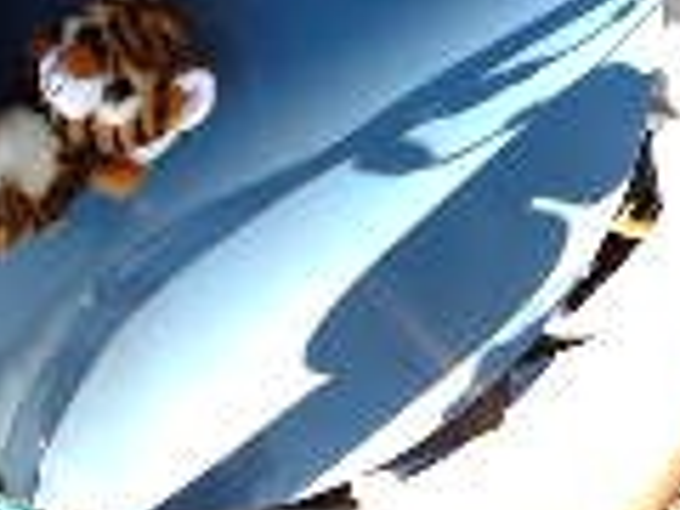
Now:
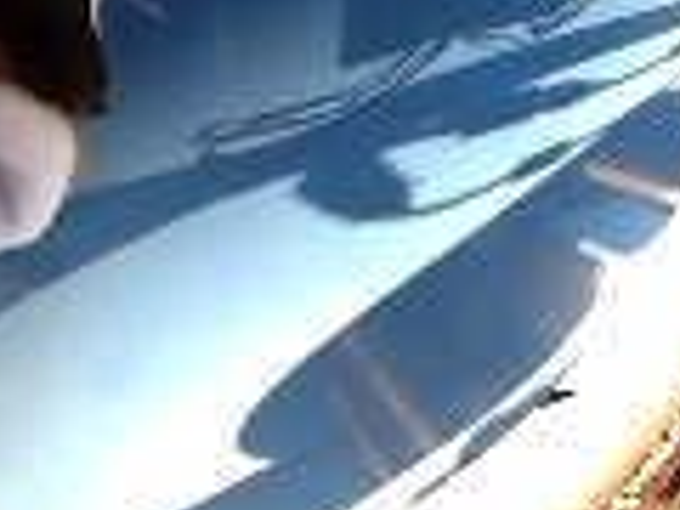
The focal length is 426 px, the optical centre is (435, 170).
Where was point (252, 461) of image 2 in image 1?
[319, 373]
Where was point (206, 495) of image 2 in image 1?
[290, 403]
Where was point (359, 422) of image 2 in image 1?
[389, 341]
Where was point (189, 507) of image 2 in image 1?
[279, 414]
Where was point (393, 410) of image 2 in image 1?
[413, 332]
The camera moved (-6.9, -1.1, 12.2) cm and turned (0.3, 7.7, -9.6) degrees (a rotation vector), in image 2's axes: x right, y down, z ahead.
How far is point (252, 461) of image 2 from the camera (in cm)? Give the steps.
In image 1: (319, 373)
Lens distortion: too large to triangulate
Estimated depth ~ 19.9 cm
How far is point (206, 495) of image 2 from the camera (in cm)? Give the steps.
In image 1: (290, 403)
Lens distortion: too large to triangulate
Estimated depth ~ 18.7 cm
